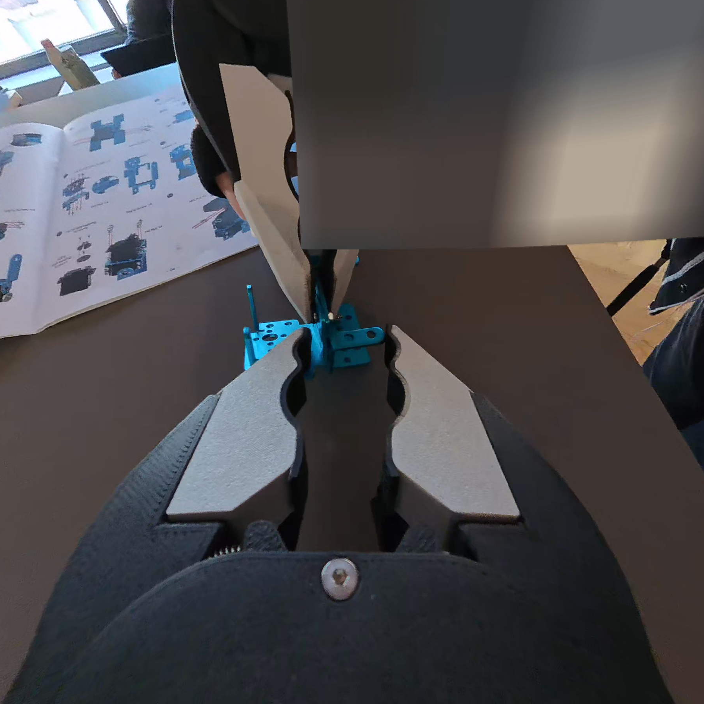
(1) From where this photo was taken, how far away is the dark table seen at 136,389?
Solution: about 18.9 centimetres
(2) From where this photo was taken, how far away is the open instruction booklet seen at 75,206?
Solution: about 27.9 centimetres
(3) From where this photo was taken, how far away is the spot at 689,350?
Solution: about 52.4 centimetres
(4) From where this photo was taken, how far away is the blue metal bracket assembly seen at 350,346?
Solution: about 13.4 centimetres
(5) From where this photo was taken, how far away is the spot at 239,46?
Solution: about 12.1 centimetres
